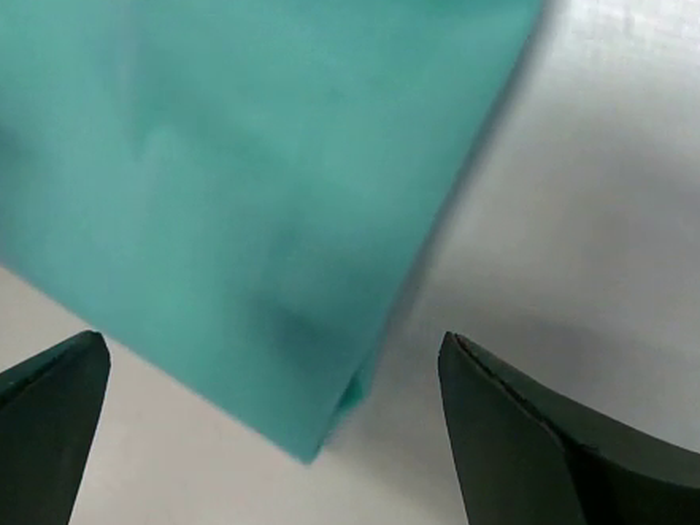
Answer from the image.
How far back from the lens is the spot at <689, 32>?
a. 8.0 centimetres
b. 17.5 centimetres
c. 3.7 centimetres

b.

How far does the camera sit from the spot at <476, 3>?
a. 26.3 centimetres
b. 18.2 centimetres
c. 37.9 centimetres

b.

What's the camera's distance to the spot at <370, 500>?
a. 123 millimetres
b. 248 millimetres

b.

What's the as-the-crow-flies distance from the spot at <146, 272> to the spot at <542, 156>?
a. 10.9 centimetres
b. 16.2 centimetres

b.

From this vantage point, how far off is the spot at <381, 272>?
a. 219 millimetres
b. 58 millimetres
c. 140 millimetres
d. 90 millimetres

a.

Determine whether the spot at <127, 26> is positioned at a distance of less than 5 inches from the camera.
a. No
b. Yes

a.

